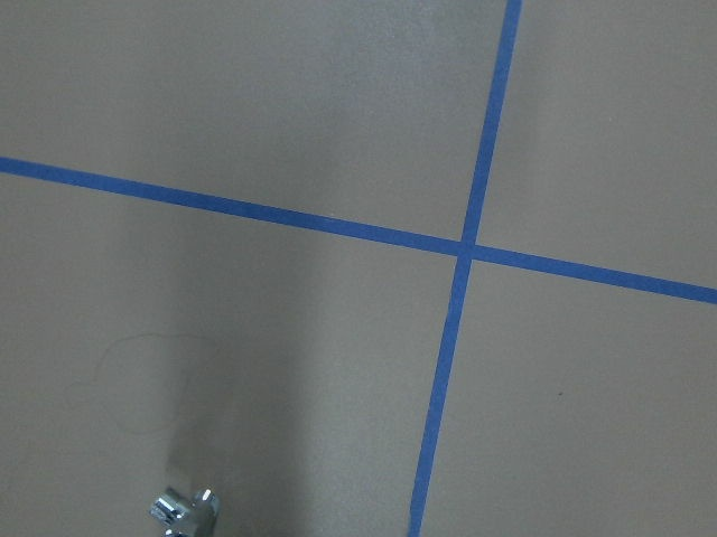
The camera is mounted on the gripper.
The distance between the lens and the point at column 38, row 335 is 35.4 cm.
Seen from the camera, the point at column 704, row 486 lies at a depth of 36.0 cm.
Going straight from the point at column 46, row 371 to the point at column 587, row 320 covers 37.4 cm.
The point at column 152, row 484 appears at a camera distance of 35.7 cm.
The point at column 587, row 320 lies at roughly 35.5 cm from the camera.
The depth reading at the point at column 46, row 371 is 35.4 cm.
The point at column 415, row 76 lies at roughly 34.9 cm from the camera.
